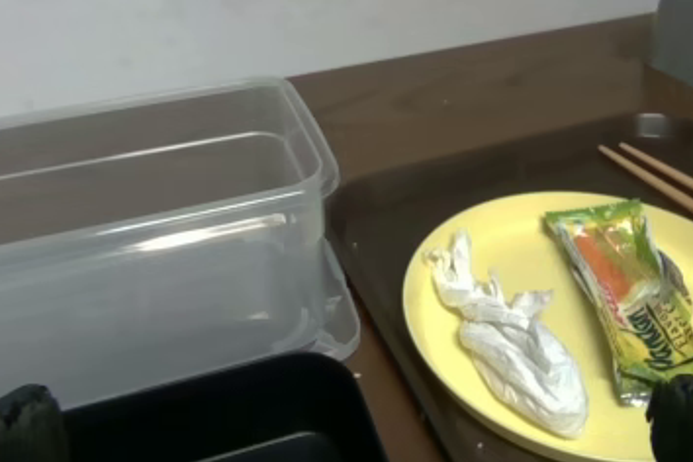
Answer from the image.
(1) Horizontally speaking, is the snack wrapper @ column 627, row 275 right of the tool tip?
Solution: Yes.
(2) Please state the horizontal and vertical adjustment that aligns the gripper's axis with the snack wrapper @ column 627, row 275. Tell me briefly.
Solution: The gripper should go 14.9 cm right and 12.1 cm down.
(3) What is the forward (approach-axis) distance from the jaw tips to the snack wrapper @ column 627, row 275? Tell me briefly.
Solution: About 21.7 cm, forward only.
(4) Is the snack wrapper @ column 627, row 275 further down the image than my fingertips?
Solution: No.
